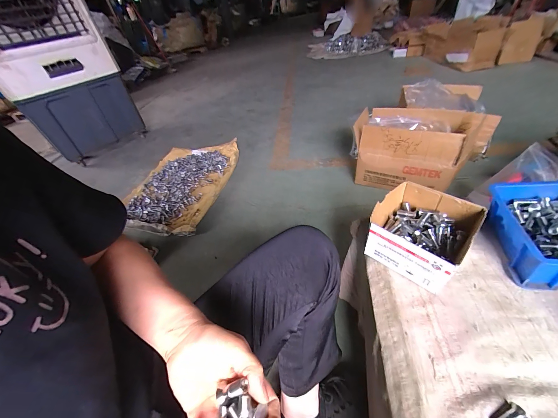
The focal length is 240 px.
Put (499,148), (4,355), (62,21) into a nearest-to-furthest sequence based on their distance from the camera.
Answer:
(4,355)
(499,148)
(62,21)

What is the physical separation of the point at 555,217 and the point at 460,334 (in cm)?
26.4

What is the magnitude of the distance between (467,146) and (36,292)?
1093 millimetres

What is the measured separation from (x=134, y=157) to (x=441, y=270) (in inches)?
83.86

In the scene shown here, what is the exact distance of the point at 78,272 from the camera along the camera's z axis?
19.5 cm

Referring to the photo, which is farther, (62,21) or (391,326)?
(62,21)

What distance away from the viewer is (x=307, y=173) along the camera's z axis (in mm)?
1204

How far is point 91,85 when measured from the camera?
1.698 meters

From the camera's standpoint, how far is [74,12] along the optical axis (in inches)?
54.26

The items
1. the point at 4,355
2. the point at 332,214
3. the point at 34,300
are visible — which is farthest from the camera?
the point at 332,214

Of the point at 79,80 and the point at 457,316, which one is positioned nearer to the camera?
the point at 457,316

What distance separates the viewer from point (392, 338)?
0.343 m

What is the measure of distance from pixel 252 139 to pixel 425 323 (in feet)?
4.997

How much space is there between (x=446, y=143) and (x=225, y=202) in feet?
3.045

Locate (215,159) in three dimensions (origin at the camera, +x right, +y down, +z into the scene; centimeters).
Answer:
(-38.9, -30.3, 144.9)

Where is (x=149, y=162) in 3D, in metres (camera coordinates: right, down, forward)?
(-1.034, -0.373, 1.891)

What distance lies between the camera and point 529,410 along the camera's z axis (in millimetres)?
269

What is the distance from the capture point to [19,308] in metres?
0.144

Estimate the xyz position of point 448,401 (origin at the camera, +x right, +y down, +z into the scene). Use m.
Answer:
(0.202, 0.230, 0.283)

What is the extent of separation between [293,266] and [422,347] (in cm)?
20.4

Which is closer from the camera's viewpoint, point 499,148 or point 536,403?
point 536,403

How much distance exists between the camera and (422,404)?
0.916 feet

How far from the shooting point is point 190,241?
0.966 m
